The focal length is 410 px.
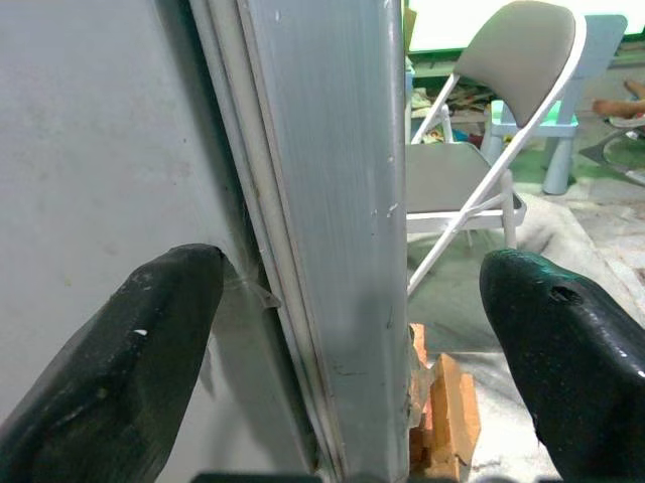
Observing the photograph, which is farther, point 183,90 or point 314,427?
point 314,427

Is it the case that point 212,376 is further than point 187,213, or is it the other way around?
point 212,376

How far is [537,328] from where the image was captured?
76 millimetres

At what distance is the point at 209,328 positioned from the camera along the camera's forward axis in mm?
96

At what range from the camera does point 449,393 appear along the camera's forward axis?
2.743 ft

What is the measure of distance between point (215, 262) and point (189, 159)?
0.083ft

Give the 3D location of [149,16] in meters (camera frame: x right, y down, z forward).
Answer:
(-0.032, -0.042, 0.075)

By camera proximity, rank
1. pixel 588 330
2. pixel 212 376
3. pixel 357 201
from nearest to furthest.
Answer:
1. pixel 588 330
2. pixel 357 201
3. pixel 212 376

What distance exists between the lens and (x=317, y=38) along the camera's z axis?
0.073 metres

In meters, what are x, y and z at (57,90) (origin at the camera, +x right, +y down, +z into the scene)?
(-0.055, -0.032, 0.083)

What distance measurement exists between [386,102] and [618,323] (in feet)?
0.181

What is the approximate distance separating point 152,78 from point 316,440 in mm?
136

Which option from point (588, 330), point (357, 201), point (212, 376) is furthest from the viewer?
point (212, 376)

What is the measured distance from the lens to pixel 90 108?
0.085 metres

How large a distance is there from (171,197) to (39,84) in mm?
34

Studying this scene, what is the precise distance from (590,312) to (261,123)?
0.224 ft

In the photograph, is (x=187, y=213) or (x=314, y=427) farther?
(x=314, y=427)

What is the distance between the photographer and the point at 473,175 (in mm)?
892

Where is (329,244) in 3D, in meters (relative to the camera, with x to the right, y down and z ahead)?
(0.001, 0.000, 0.099)

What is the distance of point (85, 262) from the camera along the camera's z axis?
108mm

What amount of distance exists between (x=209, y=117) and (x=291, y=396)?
9.9 centimetres

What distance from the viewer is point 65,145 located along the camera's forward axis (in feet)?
0.297

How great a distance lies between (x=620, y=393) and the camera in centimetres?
5.8
